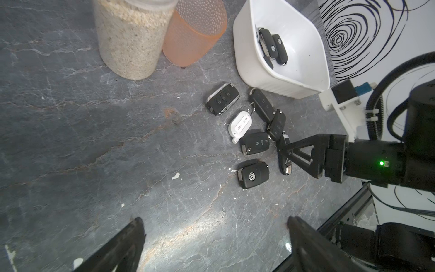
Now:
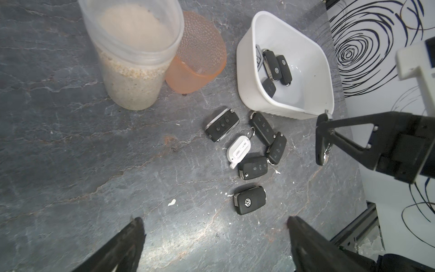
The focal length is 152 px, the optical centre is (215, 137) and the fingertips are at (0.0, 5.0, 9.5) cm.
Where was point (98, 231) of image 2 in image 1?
[100, 203]
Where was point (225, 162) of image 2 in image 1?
[227, 138]
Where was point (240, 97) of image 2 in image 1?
[239, 73]
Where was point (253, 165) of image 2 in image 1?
[255, 140]
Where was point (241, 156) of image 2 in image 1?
[243, 131]
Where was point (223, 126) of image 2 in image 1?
[224, 99]
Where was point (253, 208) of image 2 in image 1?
[257, 182]
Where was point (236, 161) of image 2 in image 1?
[238, 136]
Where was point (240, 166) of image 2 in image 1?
[242, 141]
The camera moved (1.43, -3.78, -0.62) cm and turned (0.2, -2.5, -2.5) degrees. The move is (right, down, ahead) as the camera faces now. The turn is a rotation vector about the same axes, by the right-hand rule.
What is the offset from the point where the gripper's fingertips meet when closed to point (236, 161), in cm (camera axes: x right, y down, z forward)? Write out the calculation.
Match in image 1: (238, 136)
Lens distortion: small
Corrected for the turn = (238, 136) rotated by (-0.2, 2.5, 2.5) degrees = (245, 138)
Parallax in y = 138 - 161 = -23 px
Pixels from centre = 138 - 137 = 1 px
Depth = (focal length · move down - pixels from centre · move ahead) / parallax = (152 · (-3.78) - 1 · (-0.62)) / (-23) = (-574.56 - (-0.62)) / (-23) = -573.94 / (-23) = 25.0 cm
Right of the camera ≈ 3.4 cm
Down from the camera ≈ 3.7 cm
Offset = (right, down, depth) - fingertips = (3.4, 3.7, 25.0) - (0.0, 5.0, 9.5) = (3.4, -1.3, 15.5) cm
Would the fingertips close on that exact spot? no
